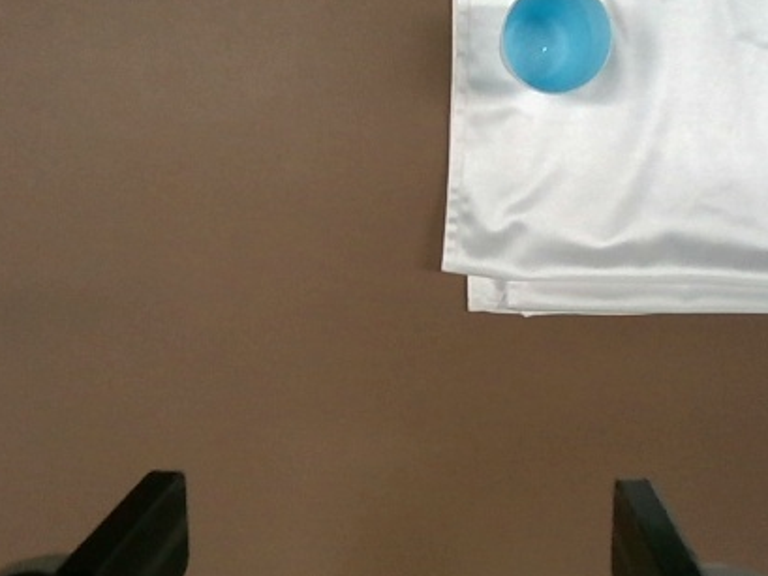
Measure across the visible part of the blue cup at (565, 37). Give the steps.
Physical size ≈ 7.4 cm
Edge pixels: (502, 37), (611, 37)
Size in the image = 611 − 502 = 109 px
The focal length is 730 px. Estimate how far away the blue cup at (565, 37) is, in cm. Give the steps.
Distance = focal length × physical size / size in the image = 730 × 7.4 / 109 = 49.6 cm
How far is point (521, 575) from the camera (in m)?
0.655
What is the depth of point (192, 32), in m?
0.578
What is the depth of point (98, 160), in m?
0.597
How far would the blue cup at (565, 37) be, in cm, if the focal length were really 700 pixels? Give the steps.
Distance = focal length × physical size / size in the image = 700 × 7.4 / 109 = 47.5 cm
